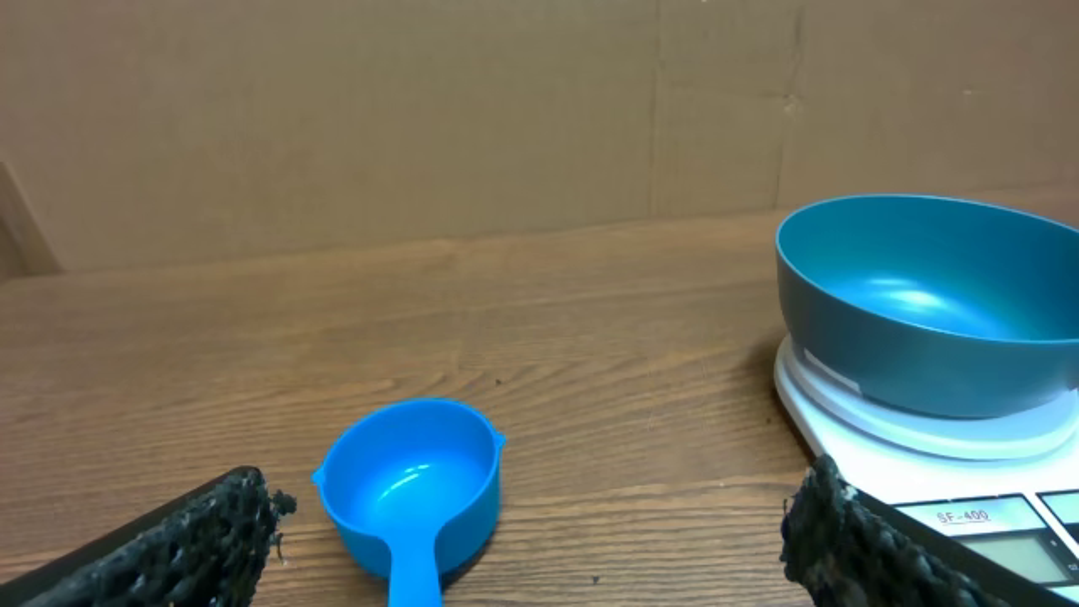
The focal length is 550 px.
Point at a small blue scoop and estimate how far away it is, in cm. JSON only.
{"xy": [407, 478], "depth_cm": 30.6}
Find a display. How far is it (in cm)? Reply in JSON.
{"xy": [1017, 550], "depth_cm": 23.4}
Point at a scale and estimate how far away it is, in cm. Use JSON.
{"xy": [975, 474], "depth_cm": 26.3}
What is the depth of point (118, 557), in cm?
6.4
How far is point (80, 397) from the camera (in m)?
0.407
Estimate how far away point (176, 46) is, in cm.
50.4
